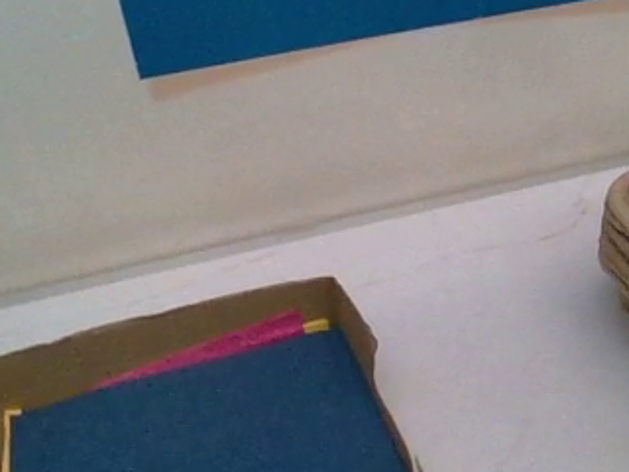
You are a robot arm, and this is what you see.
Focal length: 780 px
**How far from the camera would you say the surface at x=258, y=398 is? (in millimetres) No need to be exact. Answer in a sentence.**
The distance between the lens and the surface at x=258, y=398 is 444 mm.

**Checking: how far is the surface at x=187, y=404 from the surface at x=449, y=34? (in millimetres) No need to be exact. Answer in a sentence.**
Measured in 3D, the distance from the surface at x=187, y=404 to the surface at x=449, y=34 is 333 mm.

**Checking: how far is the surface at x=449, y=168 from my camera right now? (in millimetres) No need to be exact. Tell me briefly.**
The surface at x=449, y=168 sits 651 mm from the camera.

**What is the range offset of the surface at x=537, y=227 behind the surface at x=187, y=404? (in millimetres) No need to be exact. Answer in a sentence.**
The distance from the camera to the surface at x=537, y=227 exceeds that to the surface at x=187, y=404 by 132 mm.

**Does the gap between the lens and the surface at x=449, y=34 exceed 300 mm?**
Yep.

